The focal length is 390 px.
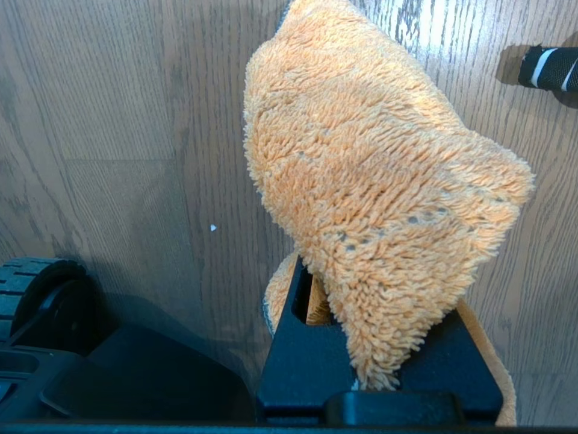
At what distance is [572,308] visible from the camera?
1.503ft

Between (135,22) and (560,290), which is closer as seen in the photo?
(135,22)

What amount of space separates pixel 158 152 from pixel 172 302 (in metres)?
0.20

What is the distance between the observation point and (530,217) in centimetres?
41.4

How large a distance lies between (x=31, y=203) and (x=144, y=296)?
16.8 cm

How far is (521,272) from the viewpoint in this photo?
0.44 m

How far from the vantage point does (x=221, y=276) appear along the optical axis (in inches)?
19.23

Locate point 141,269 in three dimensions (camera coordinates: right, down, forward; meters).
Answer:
(-0.181, 0.065, 0.498)

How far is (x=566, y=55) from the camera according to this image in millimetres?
277

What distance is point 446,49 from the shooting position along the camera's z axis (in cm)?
35.4

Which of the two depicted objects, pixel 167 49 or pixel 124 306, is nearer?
pixel 167 49

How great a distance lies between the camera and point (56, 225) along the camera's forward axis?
0.49m

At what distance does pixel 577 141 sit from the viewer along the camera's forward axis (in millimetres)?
375

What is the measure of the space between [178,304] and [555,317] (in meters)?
0.49

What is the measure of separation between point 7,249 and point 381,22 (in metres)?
0.51

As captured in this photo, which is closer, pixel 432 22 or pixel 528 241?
pixel 432 22

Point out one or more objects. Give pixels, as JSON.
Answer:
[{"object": "orange-tan fuzzy cleaning cloth", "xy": [377, 181]}]

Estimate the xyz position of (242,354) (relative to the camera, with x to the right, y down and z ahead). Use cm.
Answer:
(-6.2, 18.6, 53.5)
